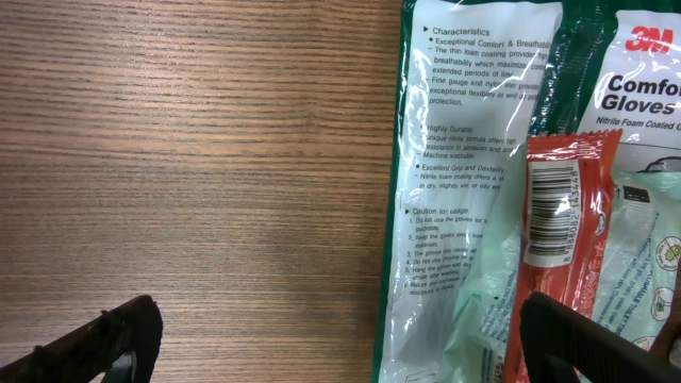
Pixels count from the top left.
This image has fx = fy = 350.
Advance the TCP 0.8 centimeters along its approach direction: would it remain short of the red pack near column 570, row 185? Write 1 for yes and 0 for no.
=> 1
Should the end effector go left or right so it's aligned with the red pack?
=> right
Find the gripper displacement, left-right and up-down in the camera view, that aligns it with the package near column 474, row 54. Report lengths in cm. Roughly is fine.
=> 5 centimeters to the right, 6 centimeters up
